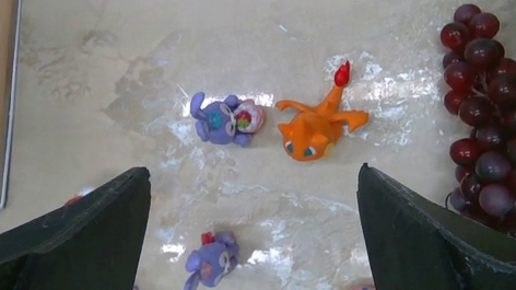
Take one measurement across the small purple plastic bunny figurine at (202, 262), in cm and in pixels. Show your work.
True size ≈ 3.4 cm
Opposite edges: (192, 252), (220, 280)
Size in pixels = √((220 − 192)² + (280 − 252)²) = 40 px
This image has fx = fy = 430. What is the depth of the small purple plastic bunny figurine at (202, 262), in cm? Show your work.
Depth = focal length × true size ÷ size in pixels = 430 × 3.4 ÷ 40 = 36.5 cm
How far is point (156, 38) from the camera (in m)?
0.433
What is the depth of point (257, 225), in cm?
39.2
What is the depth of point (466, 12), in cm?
32.3
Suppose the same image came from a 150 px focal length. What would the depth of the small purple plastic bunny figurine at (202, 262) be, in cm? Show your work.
Depth = focal length × true size ÷ size in pixels = 150 × 3.4 ÷ 40 = 12.8 cm
